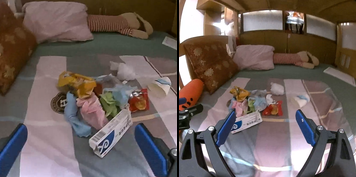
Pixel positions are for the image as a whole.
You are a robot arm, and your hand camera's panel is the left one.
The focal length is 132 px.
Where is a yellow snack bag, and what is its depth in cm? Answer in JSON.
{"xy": [76, 83], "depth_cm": 34.6}
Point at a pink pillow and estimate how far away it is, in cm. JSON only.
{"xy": [57, 21], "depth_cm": 78.7}
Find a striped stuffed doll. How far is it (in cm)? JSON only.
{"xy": [118, 26], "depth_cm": 100.0}
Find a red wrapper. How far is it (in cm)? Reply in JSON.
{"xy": [139, 100], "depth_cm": 36.0}
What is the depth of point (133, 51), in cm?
73.1
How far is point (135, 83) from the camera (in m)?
0.479
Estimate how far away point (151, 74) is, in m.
0.534
